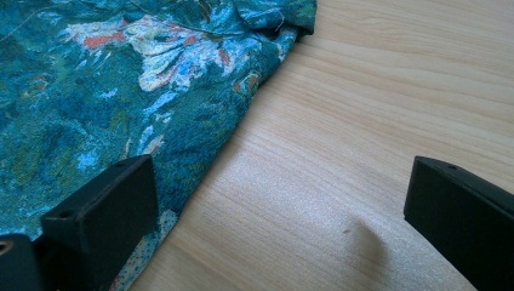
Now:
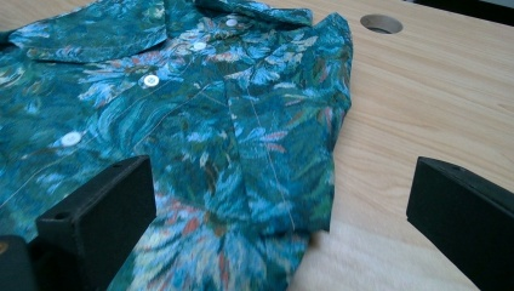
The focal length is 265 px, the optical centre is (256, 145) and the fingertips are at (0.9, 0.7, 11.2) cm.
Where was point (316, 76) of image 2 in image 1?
out of view
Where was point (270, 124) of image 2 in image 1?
out of view
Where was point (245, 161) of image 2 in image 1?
out of view
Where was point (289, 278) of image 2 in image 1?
[281, 56]
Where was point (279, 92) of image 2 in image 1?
out of view
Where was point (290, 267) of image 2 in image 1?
[281, 46]
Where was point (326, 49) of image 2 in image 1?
out of view
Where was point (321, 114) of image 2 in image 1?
out of view
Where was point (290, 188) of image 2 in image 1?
[278, 1]
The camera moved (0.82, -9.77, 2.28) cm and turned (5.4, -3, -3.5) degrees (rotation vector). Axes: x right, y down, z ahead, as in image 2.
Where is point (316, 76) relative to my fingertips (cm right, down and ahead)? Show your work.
Match in image 1: out of view, so can't triangulate
Depth: about 20.5 cm
Right of the camera = (x - centre x) * depth / focal length = (316 - 256) * 20.5 / 265 = 4.6 cm
Down from the camera = (y - centre y) * depth / focal length = (76 - 145) * 20.5 / 265 = -5.3 cm
Offset = (right, down, depth) - fingertips = (4.6, -5.3, 20.5) - (0.9, 0.7, 11.2) = (3.7, -6.0, 9.3) cm
Between the fingers? no
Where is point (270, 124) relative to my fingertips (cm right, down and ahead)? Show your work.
Match in image 1: out of view, so can't triangulate
Depth: about 18.8 cm
Right of the camera = (x - centre x) * depth / focal length = (270 - 256) * 18.8 / 265 = 1.0 cm
Down from the camera = (y - centre y) * depth / focal length = (124 - 145) * 18.8 / 265 = -1.5 cm
Offset = (right, down, depth) - fingertips = (1.0, -1.5, 18.8) - (0.9, 0.7, 11.2) = (0.1, -2.2, 7.6) cm
Between the fingers? no
